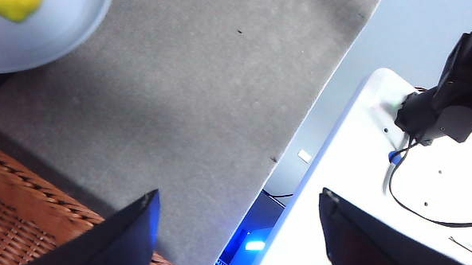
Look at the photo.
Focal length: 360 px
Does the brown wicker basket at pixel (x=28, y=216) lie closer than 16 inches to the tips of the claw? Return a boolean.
True
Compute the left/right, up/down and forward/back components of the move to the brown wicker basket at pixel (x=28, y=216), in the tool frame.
7.4 inches to the left, then 4.5 inches down, then 6.3 inches forward
